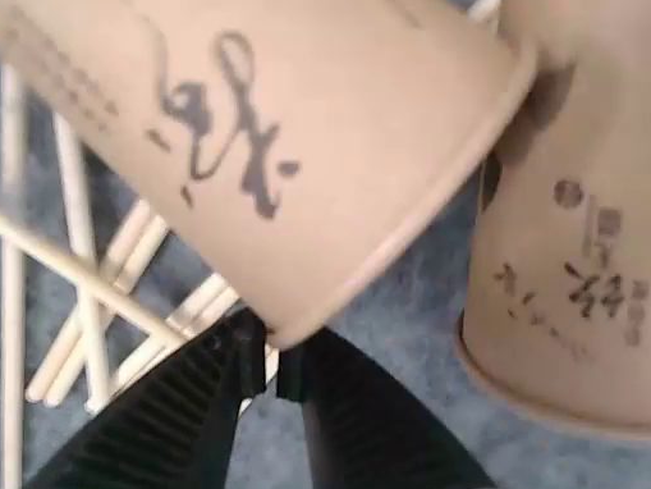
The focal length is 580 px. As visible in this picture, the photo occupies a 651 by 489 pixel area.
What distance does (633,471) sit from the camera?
0.224m

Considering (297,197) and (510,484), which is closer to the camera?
(297,197)

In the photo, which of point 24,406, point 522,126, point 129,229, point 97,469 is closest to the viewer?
point 97,469

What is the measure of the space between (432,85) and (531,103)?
36mm

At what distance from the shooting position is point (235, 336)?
0.387 ft

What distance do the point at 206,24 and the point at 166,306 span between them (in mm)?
106

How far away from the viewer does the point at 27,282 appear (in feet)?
0.559

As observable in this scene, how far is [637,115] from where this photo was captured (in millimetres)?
104

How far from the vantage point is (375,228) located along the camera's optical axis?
0.091 metres

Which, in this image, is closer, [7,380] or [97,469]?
[97,469]

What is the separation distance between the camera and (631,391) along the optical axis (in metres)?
0.119

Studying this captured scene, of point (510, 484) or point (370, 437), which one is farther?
point (510, 484)

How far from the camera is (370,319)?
0.612 feet

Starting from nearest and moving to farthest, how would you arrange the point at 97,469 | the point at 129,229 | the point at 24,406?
the point at 97,469 < the point at 129,229 < the point at 24,406

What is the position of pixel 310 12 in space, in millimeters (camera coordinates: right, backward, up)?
(-2, -91, 37)

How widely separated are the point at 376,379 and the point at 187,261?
85mm

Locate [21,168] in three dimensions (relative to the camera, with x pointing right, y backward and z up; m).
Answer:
(-0.082, -0.155, 0.021)

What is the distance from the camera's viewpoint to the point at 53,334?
7.04 inches

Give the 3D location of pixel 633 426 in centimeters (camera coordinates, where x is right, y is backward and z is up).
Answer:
(6.3, -12.0, -3.7)

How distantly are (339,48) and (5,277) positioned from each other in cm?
12.7

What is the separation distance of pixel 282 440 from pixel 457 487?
0.132m

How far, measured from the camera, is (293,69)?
9.1cm

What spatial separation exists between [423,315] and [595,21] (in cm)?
10.6
